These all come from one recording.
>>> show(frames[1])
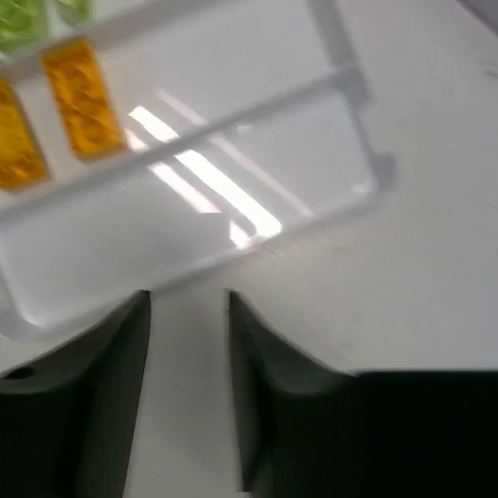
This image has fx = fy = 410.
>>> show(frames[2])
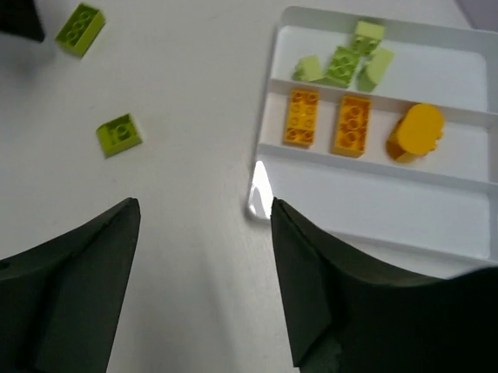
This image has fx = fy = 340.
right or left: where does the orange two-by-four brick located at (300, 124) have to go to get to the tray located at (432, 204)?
right

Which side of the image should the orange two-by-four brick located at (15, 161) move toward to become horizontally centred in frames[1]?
right

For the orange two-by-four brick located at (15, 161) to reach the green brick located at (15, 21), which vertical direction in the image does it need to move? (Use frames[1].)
up

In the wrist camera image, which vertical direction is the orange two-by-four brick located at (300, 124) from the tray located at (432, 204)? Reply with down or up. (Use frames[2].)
up

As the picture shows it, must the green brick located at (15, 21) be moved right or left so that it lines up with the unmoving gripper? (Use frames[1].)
right

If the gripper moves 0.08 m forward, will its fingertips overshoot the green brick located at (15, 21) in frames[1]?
no

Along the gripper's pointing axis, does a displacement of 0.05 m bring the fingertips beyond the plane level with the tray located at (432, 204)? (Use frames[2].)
no

